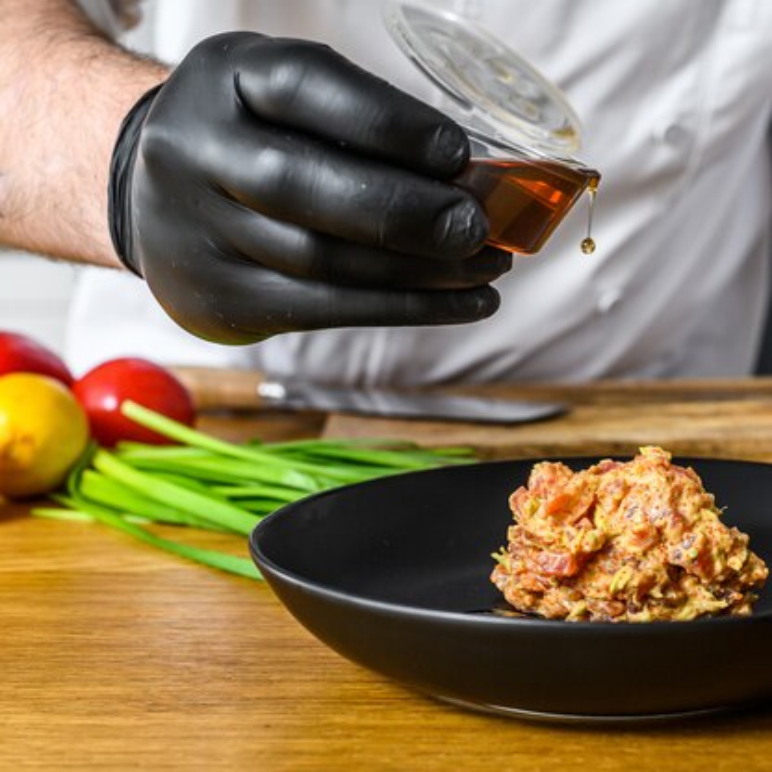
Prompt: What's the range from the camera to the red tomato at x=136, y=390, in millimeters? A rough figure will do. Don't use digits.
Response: One thousand fifty-four millimetres.

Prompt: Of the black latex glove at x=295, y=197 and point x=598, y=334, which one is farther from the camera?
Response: Point x=598, y=334.

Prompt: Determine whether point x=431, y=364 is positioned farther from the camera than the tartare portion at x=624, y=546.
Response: Yes.

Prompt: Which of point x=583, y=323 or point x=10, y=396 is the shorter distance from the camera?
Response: Point x=10, y=396.

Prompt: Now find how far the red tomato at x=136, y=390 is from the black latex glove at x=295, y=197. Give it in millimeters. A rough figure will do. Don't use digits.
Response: Three hundred nine millimetres.

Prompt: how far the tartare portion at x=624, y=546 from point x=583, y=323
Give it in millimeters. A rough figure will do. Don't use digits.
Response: Five hundred sixty-six millimetres.

